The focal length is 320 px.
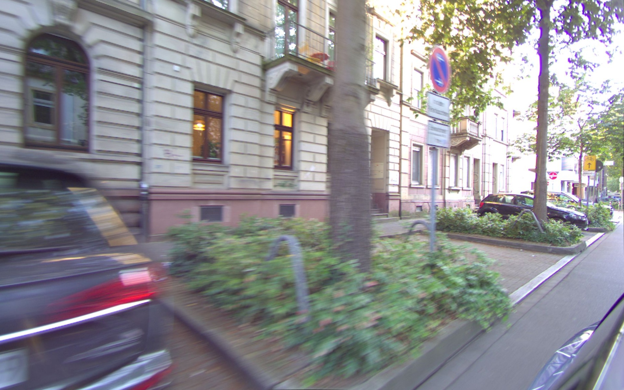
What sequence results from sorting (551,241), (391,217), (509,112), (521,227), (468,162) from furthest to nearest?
(509,112), (468,162), (391,217), (521,227), (551,241)

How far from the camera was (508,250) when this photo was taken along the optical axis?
8.26 metres

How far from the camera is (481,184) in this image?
2147 centimetres

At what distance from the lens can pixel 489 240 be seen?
9.44 meters

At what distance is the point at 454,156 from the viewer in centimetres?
1835

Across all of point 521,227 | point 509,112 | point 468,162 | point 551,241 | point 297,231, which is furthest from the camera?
point 509,112

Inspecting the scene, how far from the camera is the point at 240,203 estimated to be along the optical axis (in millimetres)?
8712

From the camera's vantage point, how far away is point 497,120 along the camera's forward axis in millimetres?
23702

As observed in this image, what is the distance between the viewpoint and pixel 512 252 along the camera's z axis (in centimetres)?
803

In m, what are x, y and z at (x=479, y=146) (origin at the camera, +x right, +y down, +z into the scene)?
(11.21, -2.79, 21.02)

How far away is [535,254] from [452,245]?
72.6 inches

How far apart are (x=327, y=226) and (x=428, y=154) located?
8.14 meters

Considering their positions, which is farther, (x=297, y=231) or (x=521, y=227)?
(x=521, y=227)

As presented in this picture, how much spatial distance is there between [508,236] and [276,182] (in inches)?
278

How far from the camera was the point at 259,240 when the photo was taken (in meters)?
6.34

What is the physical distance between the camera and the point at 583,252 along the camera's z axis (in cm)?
838

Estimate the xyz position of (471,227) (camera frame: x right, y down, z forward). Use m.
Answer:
(5.23, 1.13, 10.31)

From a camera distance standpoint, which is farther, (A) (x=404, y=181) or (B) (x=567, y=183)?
(B) (x=567, y=183)

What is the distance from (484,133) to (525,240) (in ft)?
48.7

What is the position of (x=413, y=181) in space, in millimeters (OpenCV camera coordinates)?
(5108, -446, 15603)

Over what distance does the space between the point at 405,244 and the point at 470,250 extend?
1557mm

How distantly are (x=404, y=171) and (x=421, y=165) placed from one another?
7.28 feet
